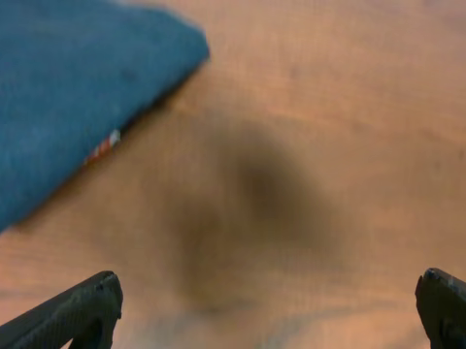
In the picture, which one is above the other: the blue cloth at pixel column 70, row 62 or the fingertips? In the picture, the blue cloth at pixel column 70, row 62 is above the fingertips.
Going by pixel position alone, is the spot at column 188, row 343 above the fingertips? No.
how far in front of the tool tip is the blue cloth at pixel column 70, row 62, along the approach The blue cloth at pixel column 70, row 62 is 19.3cm ahead.
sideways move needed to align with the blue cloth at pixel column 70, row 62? Close to 16.0cm left.
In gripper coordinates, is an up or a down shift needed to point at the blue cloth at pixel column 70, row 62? The gripper should go up.
